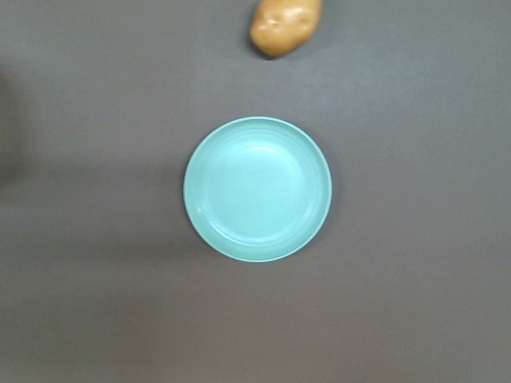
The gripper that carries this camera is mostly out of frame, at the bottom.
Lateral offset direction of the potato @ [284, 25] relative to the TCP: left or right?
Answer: right
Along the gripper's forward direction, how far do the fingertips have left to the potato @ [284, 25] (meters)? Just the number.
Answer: 0.326
